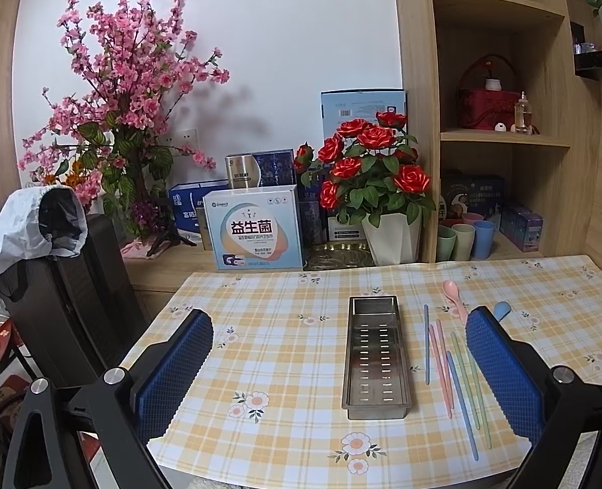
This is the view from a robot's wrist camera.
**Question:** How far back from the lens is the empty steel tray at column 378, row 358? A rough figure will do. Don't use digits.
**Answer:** forty-nine centimetres

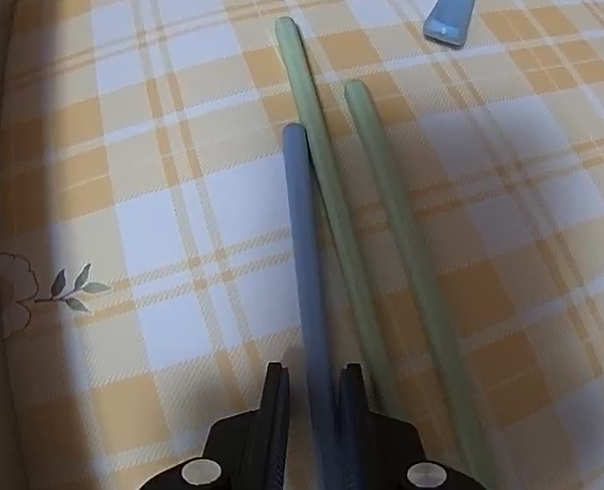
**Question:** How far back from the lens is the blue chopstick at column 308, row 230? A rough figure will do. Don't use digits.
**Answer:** fifteen centimetres

